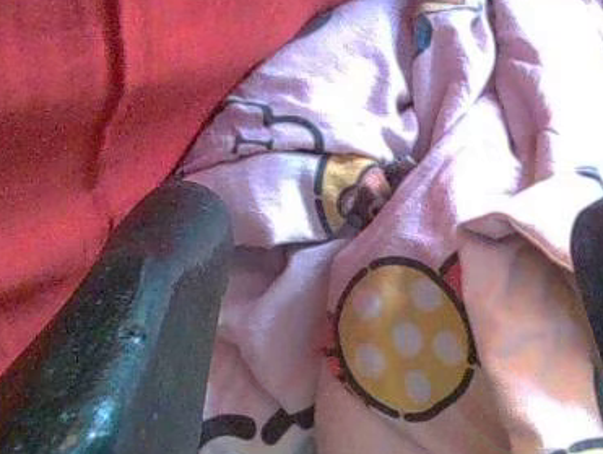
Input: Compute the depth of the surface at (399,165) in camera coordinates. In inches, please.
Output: 13.4
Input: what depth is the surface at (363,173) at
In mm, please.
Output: 330
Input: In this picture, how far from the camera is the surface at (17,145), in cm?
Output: 17.6
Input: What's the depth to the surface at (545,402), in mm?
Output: 254
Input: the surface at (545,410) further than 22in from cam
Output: No.
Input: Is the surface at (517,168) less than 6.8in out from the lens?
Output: No.
